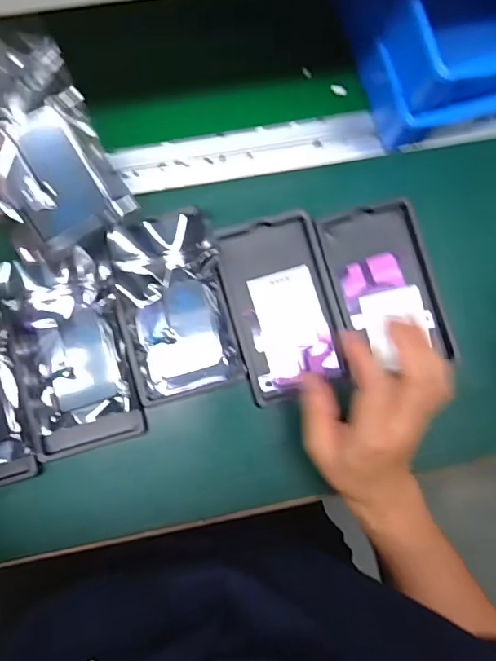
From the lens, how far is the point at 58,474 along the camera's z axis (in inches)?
15.96

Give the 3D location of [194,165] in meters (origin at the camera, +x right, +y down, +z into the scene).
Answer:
(-0.050, -0.155, 0.456)

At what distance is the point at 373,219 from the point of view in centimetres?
45.1

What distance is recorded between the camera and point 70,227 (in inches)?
13.95

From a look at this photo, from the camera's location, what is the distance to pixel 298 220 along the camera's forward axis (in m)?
0.440

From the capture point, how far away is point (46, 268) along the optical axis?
40.5cm

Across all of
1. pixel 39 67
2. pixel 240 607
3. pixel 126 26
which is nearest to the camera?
pixel 240 607

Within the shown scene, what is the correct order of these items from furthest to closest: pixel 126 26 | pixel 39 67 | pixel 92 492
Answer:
pixel 126 26 > pixel 92 492 > pixel 39 67

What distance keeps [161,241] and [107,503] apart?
0.761 ft

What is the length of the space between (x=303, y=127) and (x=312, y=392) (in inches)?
10.25

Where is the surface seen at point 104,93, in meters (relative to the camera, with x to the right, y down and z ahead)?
(-0.149, -0.247, 0.505)

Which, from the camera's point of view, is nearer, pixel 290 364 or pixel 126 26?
pixel 290 364

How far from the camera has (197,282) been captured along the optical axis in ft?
1.409

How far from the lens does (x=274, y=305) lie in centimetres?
44.1

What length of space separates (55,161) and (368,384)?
26.6 centimetres

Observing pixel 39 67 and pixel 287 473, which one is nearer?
pixel 39 67

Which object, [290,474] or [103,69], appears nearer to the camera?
[290,474]

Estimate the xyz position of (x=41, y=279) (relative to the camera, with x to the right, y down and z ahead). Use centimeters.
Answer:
(-17.6, -4.3, 41.1)

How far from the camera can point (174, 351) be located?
1.384 feet

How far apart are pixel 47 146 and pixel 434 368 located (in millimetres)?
304

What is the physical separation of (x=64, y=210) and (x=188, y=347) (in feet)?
0.489

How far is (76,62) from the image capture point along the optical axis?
19.16 inches

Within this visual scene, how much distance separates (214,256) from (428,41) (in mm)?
224
